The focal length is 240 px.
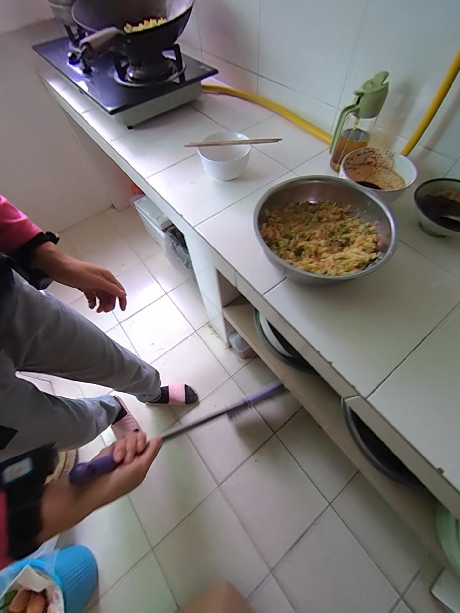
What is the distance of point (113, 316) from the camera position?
1.335 m

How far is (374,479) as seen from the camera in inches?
25.15

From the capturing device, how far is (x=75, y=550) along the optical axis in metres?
0.841

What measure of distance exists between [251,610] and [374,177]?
1.312 metres

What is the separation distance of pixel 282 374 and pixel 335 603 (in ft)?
2.625

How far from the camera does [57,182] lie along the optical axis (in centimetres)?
153.1

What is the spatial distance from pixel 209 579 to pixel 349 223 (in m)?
1.199

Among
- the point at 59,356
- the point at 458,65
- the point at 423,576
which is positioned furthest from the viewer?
the point at 423,576

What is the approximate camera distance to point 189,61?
33.95 inches

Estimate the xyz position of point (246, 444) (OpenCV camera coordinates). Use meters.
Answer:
(0.070, 0.588, 1.012)

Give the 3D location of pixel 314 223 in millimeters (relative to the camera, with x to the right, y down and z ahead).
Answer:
(190, -188, 537)

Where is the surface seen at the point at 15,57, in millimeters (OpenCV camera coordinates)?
(-972, -1129, 1074)

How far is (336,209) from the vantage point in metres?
0.537

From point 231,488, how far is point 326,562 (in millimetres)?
390

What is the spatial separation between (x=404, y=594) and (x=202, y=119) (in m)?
1.769

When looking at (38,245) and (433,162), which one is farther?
(433,162)

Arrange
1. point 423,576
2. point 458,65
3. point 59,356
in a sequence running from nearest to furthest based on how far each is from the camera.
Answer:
point 458,65 → point 59,356 → point 423,576

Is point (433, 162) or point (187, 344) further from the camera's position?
point (187, 344)

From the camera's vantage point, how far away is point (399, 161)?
55.6cm

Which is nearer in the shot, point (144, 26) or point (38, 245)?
point (38, 245)

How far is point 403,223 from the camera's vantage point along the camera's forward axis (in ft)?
1.816

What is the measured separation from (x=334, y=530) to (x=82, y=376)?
103.2 centimetres

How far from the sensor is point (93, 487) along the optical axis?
0.994 feet
